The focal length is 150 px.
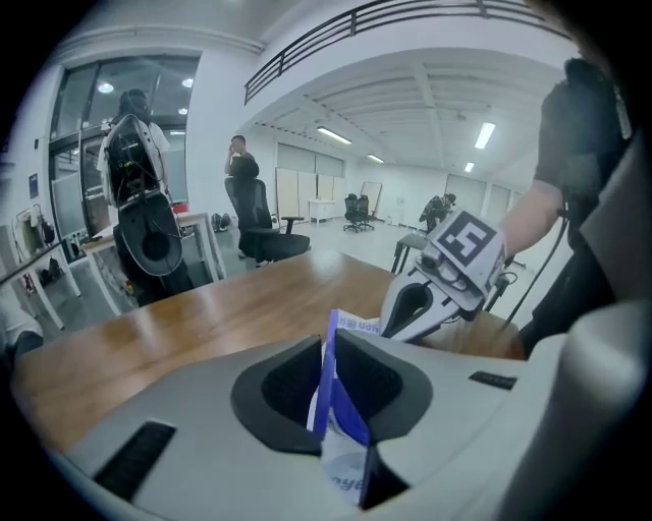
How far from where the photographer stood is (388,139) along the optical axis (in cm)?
331.9

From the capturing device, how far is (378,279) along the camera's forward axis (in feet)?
1.244

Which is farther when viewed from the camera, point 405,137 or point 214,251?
point 405,137

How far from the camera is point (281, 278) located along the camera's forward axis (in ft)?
1.148

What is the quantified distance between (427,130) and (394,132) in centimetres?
77.6

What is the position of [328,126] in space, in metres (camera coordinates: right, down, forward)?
(0.029, -3.083, 2.930)

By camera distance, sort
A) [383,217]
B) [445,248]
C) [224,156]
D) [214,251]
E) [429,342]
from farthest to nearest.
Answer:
[383,217], [224,156], [214,251], [429,342], [445,248]

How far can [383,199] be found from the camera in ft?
19.486

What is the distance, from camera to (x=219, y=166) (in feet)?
8.614

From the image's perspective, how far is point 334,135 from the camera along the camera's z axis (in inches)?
111.71

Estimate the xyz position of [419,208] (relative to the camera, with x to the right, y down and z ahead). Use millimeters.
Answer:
(3507, -1945, 5217)

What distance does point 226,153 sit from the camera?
8.567 feet

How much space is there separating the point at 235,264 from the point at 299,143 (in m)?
3.949

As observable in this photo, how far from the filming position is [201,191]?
2.554 meters

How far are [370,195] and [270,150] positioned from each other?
14.113 ft

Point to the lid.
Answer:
[345, 417]

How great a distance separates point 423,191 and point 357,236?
347.3 centimetres

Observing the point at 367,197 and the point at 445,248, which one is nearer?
the point at 445,248
